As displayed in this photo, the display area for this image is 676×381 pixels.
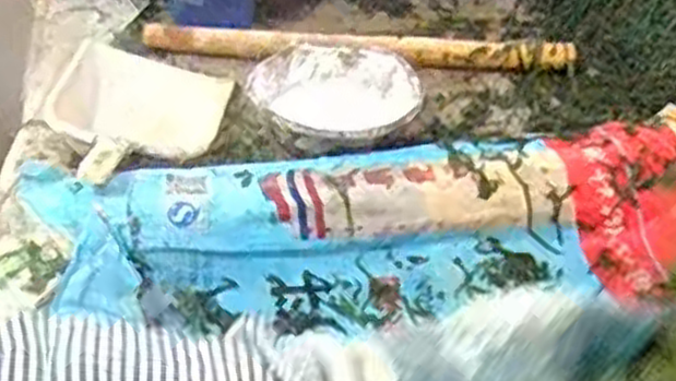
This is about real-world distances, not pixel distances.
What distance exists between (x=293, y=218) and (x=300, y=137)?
0.468 feet

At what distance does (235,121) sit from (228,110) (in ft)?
0.054

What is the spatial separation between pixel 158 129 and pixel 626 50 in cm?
64.3

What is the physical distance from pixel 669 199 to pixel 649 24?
1.171 feet

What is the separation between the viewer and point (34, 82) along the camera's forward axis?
0.952m

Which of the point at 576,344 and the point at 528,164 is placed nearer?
the point at 576,344

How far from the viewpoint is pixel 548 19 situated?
1.229 meters

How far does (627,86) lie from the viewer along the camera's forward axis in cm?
110.6

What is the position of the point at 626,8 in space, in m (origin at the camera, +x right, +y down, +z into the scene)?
(0.399, -0.252, 1.171)

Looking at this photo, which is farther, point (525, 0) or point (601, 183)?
point (525, 0)

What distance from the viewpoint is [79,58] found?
3.214 feet

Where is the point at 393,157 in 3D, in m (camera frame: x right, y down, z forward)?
(0.058, -0.034, 0.884)

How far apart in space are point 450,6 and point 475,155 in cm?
45.4

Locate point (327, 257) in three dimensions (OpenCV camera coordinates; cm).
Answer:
(-1.1, 6.4, 81.7)

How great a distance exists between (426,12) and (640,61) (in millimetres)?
312

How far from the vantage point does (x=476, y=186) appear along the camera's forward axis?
0.855m

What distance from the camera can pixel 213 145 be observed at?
962 mm

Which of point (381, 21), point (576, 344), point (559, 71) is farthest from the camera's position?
point (381, 21)

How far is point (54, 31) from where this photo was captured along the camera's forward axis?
3.404ft

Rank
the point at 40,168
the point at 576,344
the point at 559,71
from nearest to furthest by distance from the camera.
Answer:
the point at 576,344 → the point at 40,168 → the point at 559,71

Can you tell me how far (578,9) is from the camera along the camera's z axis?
121.2 centimetres

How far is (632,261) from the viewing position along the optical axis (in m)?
0.869

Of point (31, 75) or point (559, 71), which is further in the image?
point (559, 71)
